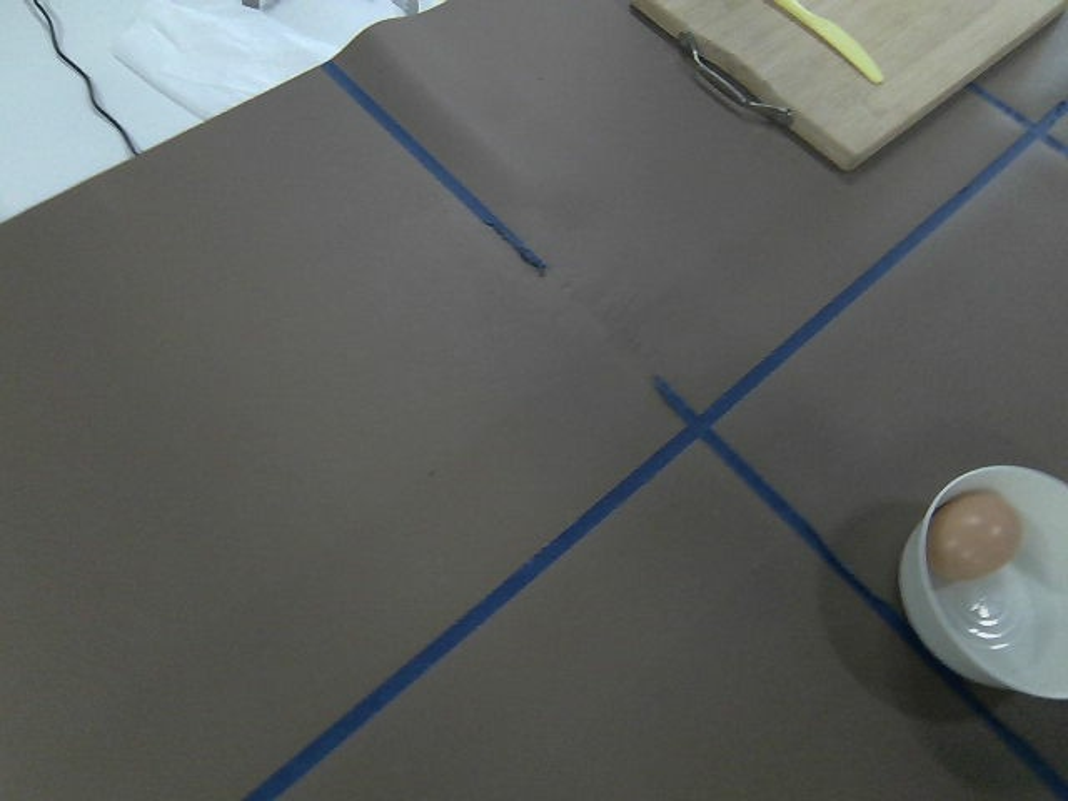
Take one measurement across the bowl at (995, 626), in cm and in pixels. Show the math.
True span ~ 11.2 cm
Opposite edges: (983, 468), (983, 683)
Apparent span = 683 - 468 = 215 px
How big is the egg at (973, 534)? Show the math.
True span ~ 5.1 cm
Opposite edges: (928, 557), (1015, 514)
Apparent span = sqrt((1015 - 928)**2 + (557 - 514)**2) = 97 px
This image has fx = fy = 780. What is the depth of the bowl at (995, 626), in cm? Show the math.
Distance = focal length * true span / apparent span = 780 * 11.2 / 215 = 40.6 cm
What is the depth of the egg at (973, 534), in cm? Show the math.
Distance = focal length * true span / apparent span = 780 * 5.1 / 97 = 41.0 cm
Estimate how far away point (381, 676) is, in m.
0.383
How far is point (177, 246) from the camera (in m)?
0.468
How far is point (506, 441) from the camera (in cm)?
44.8
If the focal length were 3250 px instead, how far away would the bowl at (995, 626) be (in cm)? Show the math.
Distance = focal length * true span / apparent span = 3250 * 11.2 / 215 = 169.3 cm
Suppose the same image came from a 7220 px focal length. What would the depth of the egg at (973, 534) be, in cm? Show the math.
Distance = focal length * true span / apparent span = 7220 * 5.1 / 97 = 379.6 cm
